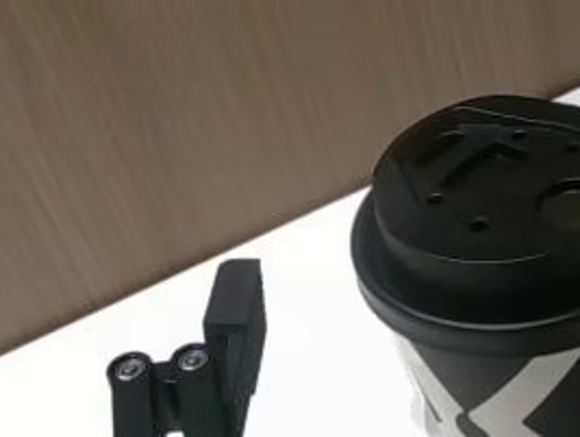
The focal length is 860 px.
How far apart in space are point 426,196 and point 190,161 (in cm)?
19.0

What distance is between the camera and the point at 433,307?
20.6 centimetres

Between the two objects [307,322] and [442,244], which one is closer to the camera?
[442,244]

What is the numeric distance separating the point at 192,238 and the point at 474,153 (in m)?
0.210

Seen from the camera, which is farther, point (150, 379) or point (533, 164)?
point (533, 164)

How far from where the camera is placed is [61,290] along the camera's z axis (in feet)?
1.317

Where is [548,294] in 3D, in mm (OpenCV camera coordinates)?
(59, 18, 193)

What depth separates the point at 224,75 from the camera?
14.75 inches

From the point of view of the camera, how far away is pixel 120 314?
0.407 meters

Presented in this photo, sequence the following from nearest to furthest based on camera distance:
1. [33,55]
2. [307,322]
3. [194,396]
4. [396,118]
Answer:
[194,396] → [33,55] → [307,322] → [396,118]

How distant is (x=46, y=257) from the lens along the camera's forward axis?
391mm

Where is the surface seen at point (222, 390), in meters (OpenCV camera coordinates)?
(-0.011, 0.030, 0.159)

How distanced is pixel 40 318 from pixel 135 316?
1.64 inches

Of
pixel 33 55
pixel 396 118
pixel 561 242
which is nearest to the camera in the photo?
pixel 561 242

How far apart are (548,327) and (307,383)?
161 millimetres

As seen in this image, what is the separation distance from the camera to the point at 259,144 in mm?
397

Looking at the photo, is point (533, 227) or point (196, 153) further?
point (196, 153)

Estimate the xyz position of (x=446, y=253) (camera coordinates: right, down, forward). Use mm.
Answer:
(37, 8, 199)

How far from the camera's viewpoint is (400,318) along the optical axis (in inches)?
8.39

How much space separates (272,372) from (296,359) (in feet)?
0.035

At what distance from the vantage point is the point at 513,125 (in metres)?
0.230

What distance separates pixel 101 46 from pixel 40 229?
3.33 inches

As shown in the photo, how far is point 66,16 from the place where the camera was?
1.117ft
